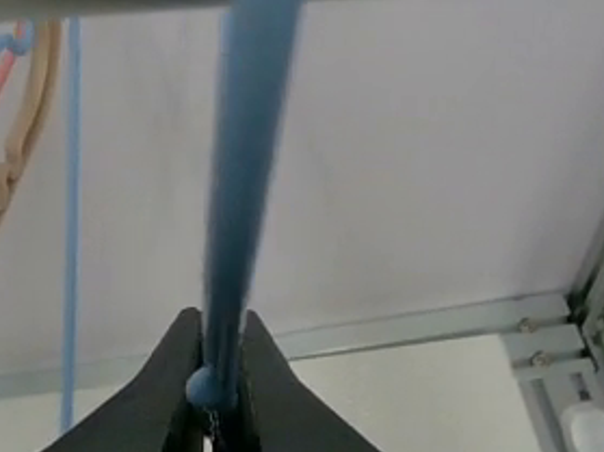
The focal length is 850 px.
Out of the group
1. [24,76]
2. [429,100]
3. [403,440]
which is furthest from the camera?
[403,440]

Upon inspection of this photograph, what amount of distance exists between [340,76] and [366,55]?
0.71 inches

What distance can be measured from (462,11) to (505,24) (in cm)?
2.8

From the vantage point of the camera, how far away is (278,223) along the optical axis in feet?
1.769

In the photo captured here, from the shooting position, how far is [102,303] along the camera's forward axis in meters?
0.573

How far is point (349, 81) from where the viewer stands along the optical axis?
456mm

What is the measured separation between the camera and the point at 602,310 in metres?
0.658

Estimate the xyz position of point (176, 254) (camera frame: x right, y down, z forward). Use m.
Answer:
(-0.082, 0.018, 0.545)

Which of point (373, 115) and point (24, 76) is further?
point (373, 115)

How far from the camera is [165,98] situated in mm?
441

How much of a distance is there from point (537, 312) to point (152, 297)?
0.966ft

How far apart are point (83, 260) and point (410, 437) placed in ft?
0.835

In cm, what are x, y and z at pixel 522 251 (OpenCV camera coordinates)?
(15.7, 1.9, 62.1)

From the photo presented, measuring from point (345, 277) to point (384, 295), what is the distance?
43 mm

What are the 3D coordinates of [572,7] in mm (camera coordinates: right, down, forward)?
(139, -113, 448)

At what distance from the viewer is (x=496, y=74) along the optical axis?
1.555 ft

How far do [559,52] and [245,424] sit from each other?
1.353ft

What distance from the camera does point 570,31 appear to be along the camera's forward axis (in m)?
0.460

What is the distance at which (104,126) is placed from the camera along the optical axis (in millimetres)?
447

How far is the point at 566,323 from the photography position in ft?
2.183

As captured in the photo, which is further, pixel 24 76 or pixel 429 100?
pixel 429 100

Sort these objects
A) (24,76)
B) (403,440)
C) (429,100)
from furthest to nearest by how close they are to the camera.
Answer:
(403,440), (429,100), (24,76)
